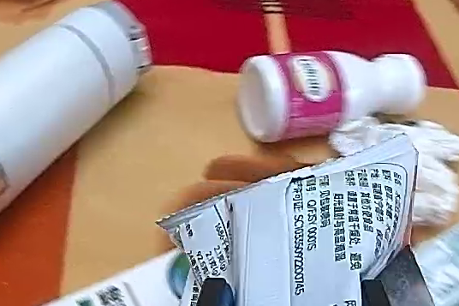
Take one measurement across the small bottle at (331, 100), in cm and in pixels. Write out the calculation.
Real span ≈ 4.6 cm
Edge pixels: (327, 51), (335, 132)
Span in the image = √((335 − 327)² + (132 − 51)²) = 81 px
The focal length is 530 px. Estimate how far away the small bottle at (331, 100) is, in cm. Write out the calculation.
Depth = focal length × real span / span in the image = 530 × 4.6 / 81 = 30.1 cm
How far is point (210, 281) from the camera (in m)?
0.115
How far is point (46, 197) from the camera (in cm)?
25.7
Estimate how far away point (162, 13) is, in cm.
38.7
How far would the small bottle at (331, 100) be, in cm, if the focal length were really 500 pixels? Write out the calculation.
Depth = focal length × real span / span in the image = 500 × 4.6 / 81 = 28.4 cm
